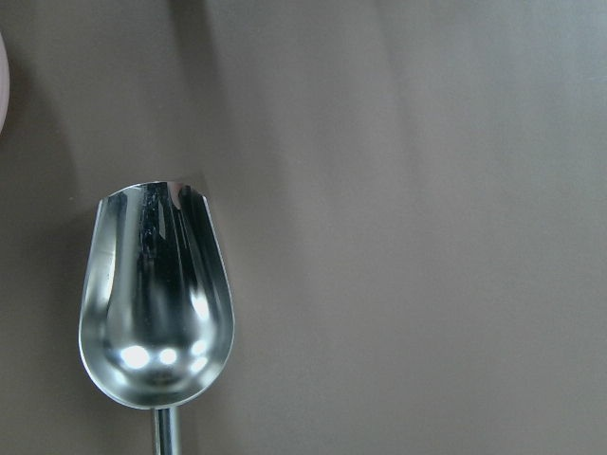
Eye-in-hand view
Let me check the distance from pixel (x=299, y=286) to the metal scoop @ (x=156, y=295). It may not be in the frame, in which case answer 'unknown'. Around 3.9 inches
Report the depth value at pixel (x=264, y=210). Around 12.4 inches
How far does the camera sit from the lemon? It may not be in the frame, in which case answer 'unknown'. unknown
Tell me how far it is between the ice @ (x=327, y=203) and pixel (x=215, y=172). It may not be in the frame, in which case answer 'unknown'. unknown
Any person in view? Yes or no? No
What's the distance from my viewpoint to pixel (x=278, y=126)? Around 12.4 inches
